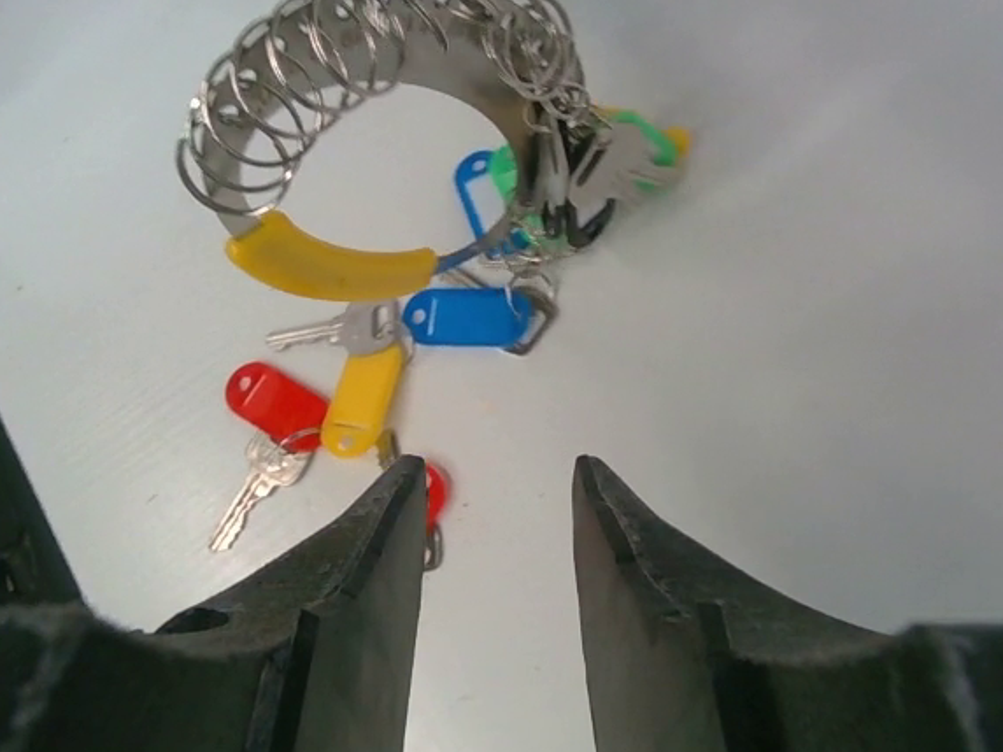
Which side edge, right or left, would the red key at pixel (269, 398) leave the frame through if it took the shortest horizontal path out? left
If the red key at pixel (269, 398) were shoved to the left across the picture, would it head toward the edge or the middle? the edge
